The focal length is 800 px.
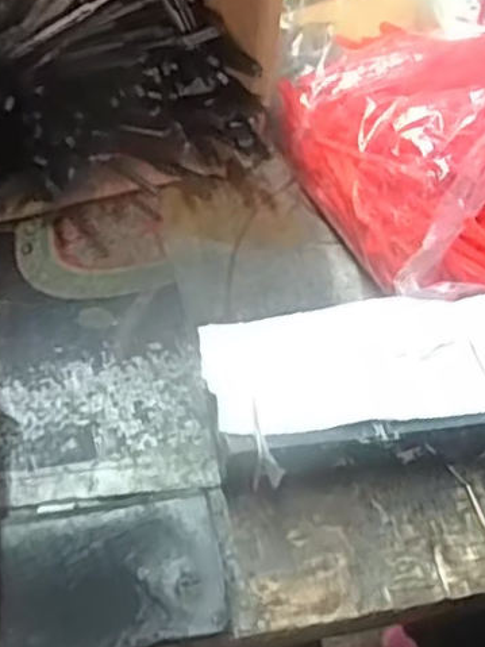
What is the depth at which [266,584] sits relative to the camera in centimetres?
35.6

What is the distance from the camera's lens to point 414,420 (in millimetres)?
345

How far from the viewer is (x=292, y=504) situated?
0.373 meters

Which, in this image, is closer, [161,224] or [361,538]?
[361,538]

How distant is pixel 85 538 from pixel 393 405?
0.459 ft

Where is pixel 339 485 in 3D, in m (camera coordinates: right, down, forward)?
(0.044, 0.071, 0.376)

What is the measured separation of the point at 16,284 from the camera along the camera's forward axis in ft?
1.370

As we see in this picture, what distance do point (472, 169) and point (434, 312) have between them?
0.070 meters

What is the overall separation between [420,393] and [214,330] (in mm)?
93

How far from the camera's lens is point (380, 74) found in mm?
420

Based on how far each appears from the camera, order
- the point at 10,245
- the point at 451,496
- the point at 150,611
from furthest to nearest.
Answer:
the point at 10,245, the point at 451,496, the point at 150,611

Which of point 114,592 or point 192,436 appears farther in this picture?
point 192,436

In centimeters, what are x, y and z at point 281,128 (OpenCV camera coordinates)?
(2.3, -11.4, 46.1)

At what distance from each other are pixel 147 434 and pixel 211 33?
0.203 m

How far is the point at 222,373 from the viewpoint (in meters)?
0.348

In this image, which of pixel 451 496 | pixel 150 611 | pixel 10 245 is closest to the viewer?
pixel 150 611

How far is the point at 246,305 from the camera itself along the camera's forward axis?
419 mm

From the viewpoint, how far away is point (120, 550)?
0.347 m

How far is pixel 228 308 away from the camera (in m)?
0.417

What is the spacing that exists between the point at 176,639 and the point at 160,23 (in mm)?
295

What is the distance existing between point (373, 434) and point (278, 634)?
0.292 ft

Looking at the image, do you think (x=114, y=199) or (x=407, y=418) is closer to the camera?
(x=407, y=418)

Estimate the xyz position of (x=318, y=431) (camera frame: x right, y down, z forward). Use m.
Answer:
(0.031, 0.043, 0.339)
